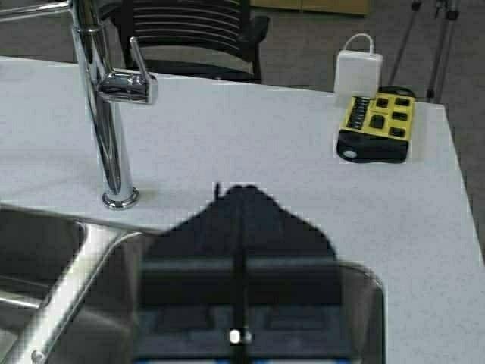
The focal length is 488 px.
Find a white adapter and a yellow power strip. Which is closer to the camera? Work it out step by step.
White adapter: pixel (358, 72), depth ~ 93.9 cm
Yellow power strip: pixel (377, 127), depth ~ 84.1 cm
Compare the depths: 84.1 < 93.9
Closer to the camera: yellow power strip
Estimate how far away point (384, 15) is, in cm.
399.4
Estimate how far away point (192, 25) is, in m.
1.783
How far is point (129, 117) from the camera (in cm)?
91.4
